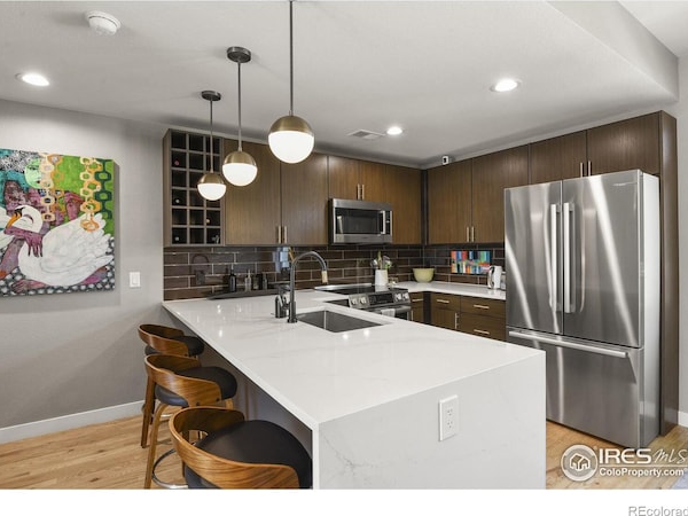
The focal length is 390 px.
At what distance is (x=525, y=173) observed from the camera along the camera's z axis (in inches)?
138

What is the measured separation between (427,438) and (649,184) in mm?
2361

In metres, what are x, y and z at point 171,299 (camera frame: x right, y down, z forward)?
(-1.42, 0.34, 3.18)

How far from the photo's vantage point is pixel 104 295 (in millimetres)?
2905

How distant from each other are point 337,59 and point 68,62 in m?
1.43

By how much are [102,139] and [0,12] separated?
1.34 m

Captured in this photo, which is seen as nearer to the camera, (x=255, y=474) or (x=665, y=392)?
(x=255, y=474)

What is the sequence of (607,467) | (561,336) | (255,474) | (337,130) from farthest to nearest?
(337,130), (561,336), (607,467), (255,474)

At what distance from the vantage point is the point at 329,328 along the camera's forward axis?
267 cm

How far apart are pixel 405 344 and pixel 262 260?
227 cm

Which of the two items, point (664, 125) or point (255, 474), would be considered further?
point (664, 125)

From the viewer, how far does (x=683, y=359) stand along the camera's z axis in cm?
280

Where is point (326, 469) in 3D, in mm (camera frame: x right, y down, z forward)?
(-45, 533, 983)

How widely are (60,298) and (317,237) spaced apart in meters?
2.07

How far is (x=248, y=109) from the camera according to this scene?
2787 millimetres

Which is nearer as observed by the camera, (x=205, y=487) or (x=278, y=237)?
(x=205, y=487)

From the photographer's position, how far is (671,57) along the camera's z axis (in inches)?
106

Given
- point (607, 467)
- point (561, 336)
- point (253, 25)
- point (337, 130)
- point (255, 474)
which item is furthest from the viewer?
point (337, 130)

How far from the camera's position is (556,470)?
2.23 metres

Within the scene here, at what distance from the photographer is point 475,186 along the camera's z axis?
3968 millimetres

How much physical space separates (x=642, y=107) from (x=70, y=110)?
410cm

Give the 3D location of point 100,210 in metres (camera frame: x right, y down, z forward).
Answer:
(-1.80, -0.35, 2.84)

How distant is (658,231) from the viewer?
2597mm
